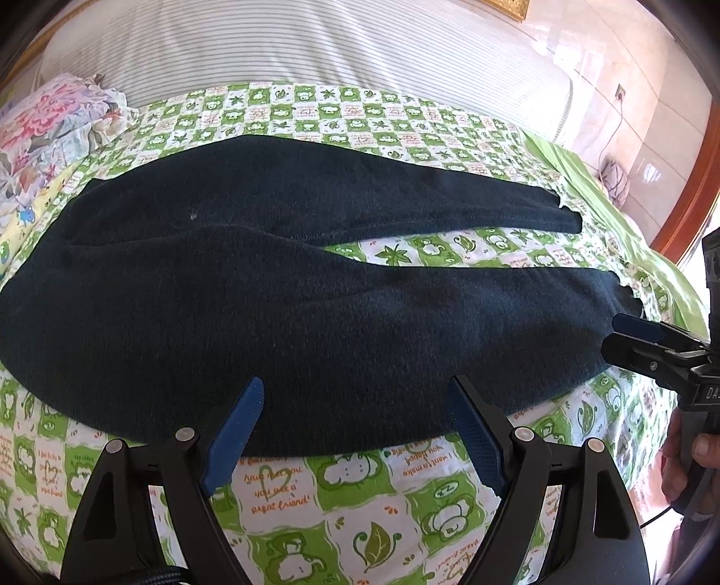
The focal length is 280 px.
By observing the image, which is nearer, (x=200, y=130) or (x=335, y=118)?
(x=200, y=130)

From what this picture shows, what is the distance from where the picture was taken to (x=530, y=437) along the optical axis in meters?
0.067

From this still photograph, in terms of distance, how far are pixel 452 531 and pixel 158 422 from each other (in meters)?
0.167

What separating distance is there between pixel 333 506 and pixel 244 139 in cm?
31.6

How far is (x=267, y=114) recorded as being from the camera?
14.26 inches

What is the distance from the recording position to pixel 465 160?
373mm

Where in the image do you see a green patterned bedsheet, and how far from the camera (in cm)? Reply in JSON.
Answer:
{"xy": [360, 495], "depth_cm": 11.6}

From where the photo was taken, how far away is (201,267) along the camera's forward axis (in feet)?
0.543

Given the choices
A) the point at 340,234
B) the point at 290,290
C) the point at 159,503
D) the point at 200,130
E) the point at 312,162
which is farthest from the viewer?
the point at 200,130

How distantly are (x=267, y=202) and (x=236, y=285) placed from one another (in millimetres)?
101

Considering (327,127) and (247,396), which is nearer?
(247,396)

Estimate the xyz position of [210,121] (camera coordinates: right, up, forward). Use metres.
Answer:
(-0.230, 0.289, 0.331)

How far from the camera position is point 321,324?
158 millimetres

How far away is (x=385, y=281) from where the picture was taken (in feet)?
0.662

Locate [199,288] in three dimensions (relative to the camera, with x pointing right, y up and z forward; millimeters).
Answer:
(-98, 9, 157)

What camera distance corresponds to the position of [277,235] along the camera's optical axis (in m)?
0.208

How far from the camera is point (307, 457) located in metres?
0.126

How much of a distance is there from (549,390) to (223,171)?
32.9cm
